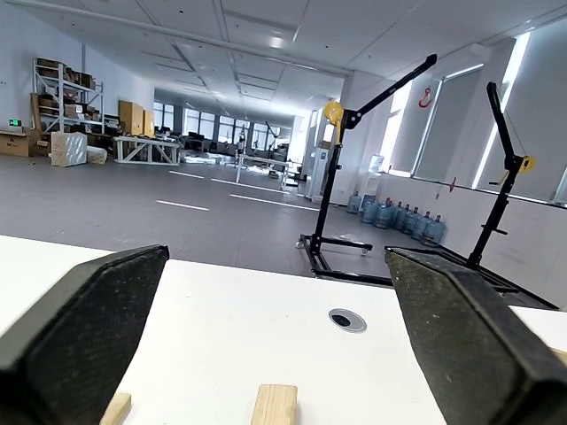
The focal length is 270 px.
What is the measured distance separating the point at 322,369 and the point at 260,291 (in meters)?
0.17

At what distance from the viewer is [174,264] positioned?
48.2cm

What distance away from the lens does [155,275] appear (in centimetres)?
8.8

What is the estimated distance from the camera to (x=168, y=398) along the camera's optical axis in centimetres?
24.5

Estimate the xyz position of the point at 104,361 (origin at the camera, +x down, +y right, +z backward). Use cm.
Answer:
(3.0, -4.2, -6.3)

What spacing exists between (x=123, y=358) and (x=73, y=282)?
0.03 m

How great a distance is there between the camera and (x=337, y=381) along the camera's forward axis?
0.30 metres

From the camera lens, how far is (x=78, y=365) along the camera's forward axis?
55 millimetres

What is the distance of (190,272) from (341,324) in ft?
0.87

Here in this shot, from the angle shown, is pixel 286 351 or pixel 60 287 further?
pixel 286 351

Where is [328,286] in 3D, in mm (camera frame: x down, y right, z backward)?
(102, 84, -504)

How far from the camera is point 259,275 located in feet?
1.64

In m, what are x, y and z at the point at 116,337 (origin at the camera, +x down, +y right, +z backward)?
(0.027, -0.042, -0.068)

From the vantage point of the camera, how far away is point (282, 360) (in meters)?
0.31

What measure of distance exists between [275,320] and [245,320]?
41 millimetres

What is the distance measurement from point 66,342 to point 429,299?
0.08 m

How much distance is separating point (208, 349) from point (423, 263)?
0.29 meters

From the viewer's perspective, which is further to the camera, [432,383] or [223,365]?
[223,365]

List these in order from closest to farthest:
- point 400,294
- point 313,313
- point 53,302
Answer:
point 53,302 → point 400,294 → point 313,313

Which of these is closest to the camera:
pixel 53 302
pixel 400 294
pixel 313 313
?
pixel 53 302

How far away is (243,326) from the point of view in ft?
1.17

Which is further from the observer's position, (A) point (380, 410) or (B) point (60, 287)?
(A) point (380, 410)

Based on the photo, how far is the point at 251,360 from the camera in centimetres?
30.5
